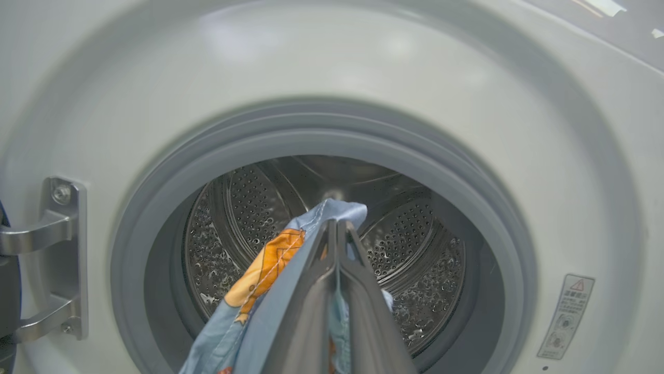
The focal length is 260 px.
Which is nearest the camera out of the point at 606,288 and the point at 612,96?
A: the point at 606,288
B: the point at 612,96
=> B
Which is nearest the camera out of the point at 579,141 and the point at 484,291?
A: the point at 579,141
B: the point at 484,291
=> A
